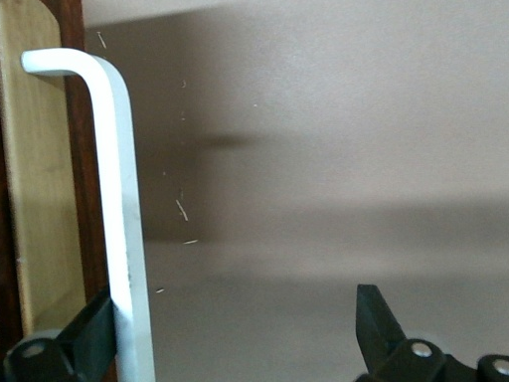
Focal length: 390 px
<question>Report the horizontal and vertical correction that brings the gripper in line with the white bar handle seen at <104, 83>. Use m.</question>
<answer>0.043 m to the left / 0.086 m up</answer>
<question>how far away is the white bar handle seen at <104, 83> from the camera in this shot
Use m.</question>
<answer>approx. 0.126 m</answer>
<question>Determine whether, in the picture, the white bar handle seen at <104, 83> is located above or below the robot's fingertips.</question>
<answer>above</answer>
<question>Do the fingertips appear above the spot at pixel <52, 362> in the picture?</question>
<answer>yes</answer>
